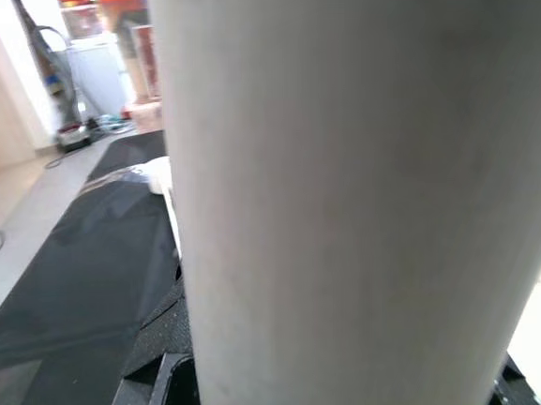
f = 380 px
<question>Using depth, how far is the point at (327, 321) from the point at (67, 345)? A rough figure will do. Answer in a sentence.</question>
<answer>The Euclidean distance from the point at (327, 321) to the point at (67, 345) measures 31 centimeters.</answer>
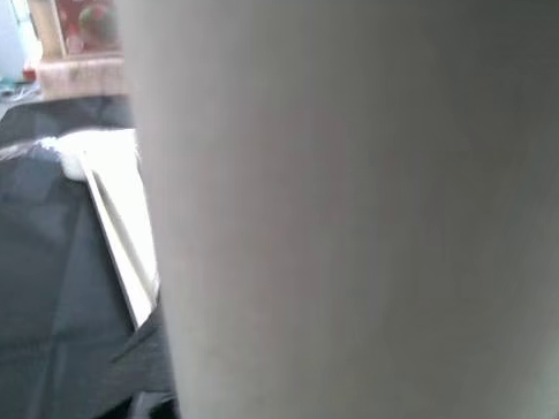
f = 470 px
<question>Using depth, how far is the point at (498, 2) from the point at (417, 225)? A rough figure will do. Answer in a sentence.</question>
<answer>The Euclidean distance from the point at (498, 2) to the point at (417, 225) measures 2 centimeters.</answer>
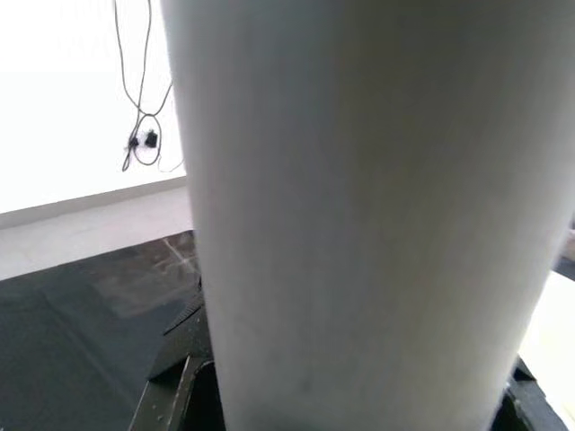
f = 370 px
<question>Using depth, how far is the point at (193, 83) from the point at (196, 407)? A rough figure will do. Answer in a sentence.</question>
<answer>The Euclidean distance from the point at (193, 83) to the point at (196, 407) measures 5 centimeters.</answer>
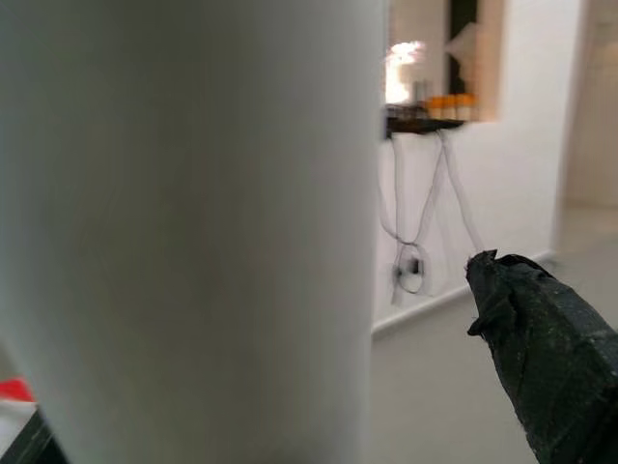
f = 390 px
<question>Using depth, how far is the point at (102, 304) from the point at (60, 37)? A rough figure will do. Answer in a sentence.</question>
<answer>The Euclidean distance from the point at (102, 304) to the point at (60, 37) measures 4 centimeters.</answer>
